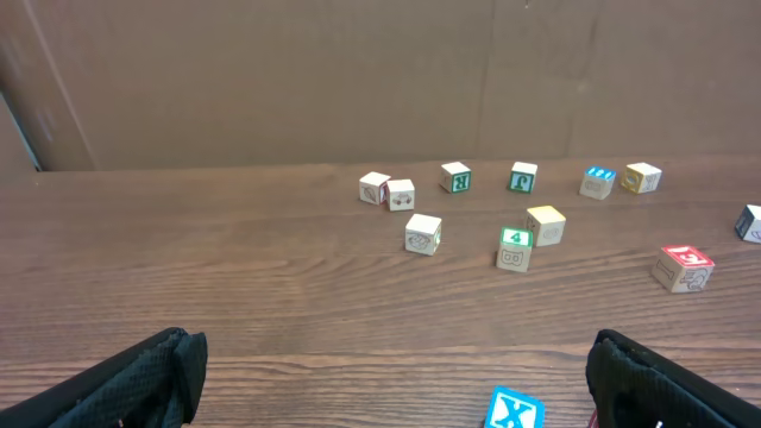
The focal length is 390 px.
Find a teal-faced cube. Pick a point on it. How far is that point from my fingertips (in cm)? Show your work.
Where the fingertips would meet: at (378, 351), depth ≈ 9.5 cm
Teal-faced cube: at (524, 170), depth ≈ 50.7 cm
Forward = object depth - fingertip depth = 50.7 - 9.5 = 41.2 cm
Right of the fingertips ≈ 18.9 cm
Down from the fingertips ≈ -9.2 cm
Distance = √(forward² + right² + down²) = √(41.2² + 18.9² + (-9.2)²) = 46.3 cm
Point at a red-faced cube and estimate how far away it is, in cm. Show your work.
Location: (683, 268)
Edge pixels: (670, 289), (693, 247)
Size in the image = √((693 - 670)² + (289 - 247)²) = 48 px
True size ≈ 4.4 cm
Depth = focal length · true size / size in the image = 390 · 4.4 / 48 = 35.8 cm
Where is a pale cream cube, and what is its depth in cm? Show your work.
Location: (423, 225)
Edge pixels: (420, 252), (426, 216)
Size in the image = √((426 - 420)² + (252 - 216)²) = 36 px
True size ≈ 3.8 cm
Depth = focal length · true size / size in the image = 390 · 3.8 / 36 = 41.2 cm
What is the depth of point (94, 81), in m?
0.58
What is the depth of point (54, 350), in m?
0.30
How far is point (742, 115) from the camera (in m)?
0.60
